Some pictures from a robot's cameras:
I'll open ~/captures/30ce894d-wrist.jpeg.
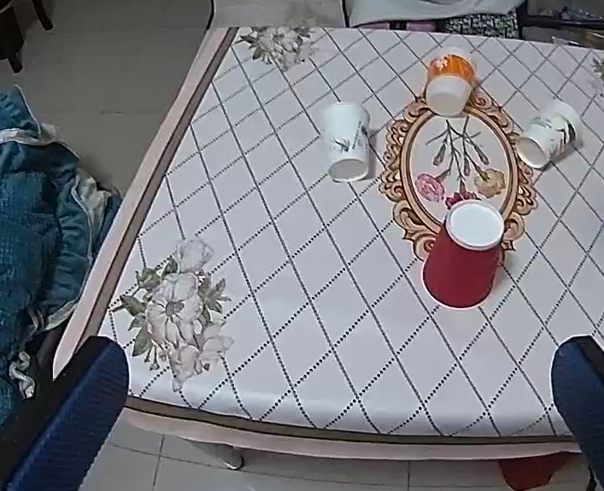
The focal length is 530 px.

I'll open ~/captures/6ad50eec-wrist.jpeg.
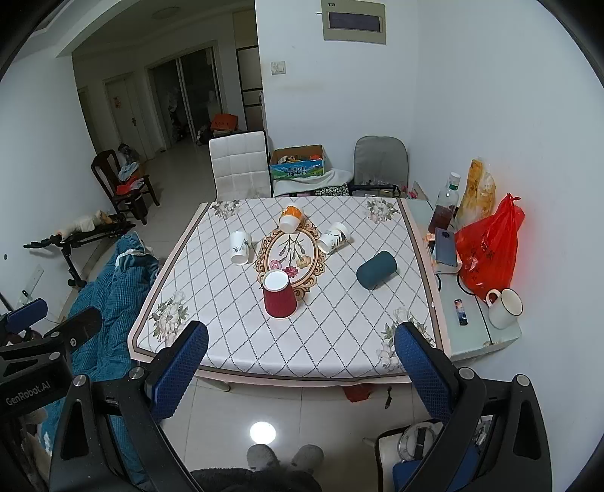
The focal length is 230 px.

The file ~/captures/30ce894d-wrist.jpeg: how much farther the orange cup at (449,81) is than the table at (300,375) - 0.164m
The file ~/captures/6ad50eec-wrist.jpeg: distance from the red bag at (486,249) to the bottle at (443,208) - 0.225m
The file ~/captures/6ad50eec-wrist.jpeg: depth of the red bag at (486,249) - 0.498m
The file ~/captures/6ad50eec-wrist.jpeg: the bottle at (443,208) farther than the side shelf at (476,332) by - 0.194m
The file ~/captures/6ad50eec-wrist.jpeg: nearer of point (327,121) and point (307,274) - point (307,274)
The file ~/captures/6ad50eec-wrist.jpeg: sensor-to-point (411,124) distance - 1.232m
